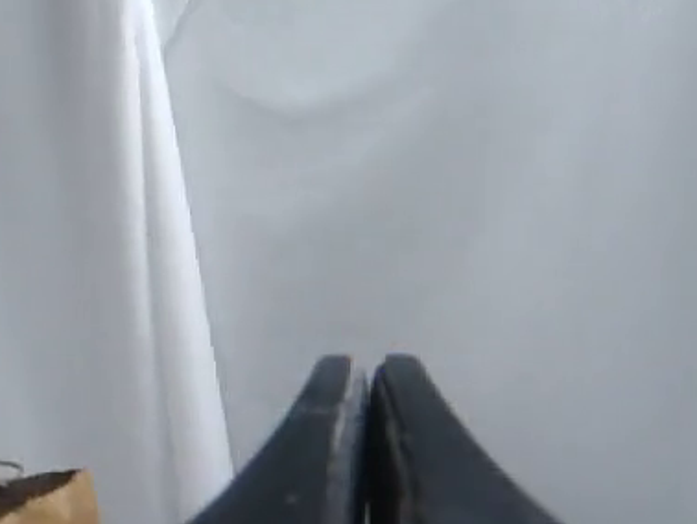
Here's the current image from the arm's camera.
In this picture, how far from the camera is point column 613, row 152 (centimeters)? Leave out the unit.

79.5

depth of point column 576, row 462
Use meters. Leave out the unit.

0.831

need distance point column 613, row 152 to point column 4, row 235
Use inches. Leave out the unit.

26.2

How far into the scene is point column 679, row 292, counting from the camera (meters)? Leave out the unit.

0.786

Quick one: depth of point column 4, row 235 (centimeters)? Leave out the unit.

103.0

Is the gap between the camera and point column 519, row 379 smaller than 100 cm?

yes

